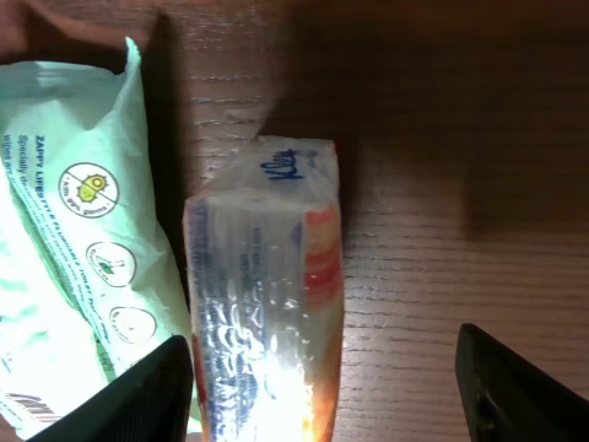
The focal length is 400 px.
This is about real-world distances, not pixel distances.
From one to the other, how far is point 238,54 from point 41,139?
0.051 metres

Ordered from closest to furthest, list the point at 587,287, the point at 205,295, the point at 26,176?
the point at 205,295 < the point at 26,176 < the point at 587,287

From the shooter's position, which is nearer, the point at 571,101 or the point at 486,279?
the point at 571,101

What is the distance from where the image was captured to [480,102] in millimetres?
101

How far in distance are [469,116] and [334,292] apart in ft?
0.216

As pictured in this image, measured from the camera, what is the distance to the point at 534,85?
9.8 centimetres

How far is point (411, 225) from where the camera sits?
0.382 ft

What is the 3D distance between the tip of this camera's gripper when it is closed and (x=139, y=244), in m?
0.052

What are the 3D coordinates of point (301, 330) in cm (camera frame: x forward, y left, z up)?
(6.8, -0.1, -1.9)

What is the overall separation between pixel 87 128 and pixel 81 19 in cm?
3.6

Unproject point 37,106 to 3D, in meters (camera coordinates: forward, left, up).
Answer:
(0.095, 0.059, 0.027)

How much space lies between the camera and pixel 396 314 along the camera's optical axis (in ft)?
0.423

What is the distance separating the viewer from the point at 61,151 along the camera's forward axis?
0.302 ft

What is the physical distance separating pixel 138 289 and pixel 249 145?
0.046 metres

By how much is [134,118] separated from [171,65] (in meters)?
0.022

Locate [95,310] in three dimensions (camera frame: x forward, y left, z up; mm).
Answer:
(110, 54, -24)

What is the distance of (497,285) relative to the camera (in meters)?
0.120

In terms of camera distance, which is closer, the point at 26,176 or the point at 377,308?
the point at 26,176

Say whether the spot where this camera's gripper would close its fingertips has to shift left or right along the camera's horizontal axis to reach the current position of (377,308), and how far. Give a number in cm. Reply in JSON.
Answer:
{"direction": "right", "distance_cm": 2.2}

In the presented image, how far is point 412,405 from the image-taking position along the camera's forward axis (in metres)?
0.143

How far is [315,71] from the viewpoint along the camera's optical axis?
0.340 ft

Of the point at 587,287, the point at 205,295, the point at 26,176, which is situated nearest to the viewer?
the point at 205,295

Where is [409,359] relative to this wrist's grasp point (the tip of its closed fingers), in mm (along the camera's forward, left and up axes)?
(40, -35, -13)

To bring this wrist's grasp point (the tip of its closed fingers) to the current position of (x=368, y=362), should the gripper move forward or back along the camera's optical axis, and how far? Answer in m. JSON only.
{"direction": "forward", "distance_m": 0.043}

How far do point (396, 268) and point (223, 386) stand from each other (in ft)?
0.222

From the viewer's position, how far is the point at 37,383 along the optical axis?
12.2 centimetres

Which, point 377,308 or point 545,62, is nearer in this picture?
point 545,62
